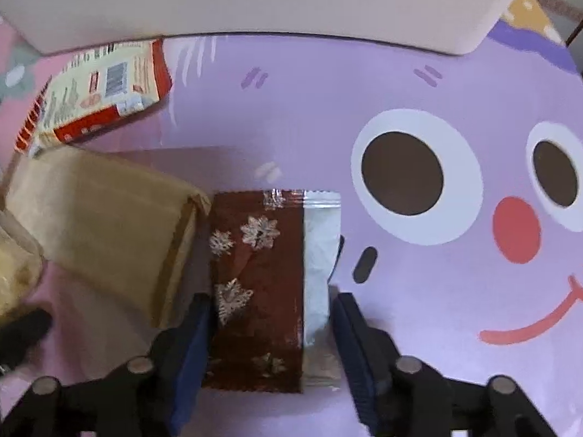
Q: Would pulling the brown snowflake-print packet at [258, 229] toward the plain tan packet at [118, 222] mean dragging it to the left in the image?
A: Yes.
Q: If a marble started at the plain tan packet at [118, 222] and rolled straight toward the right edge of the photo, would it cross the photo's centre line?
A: Yes.
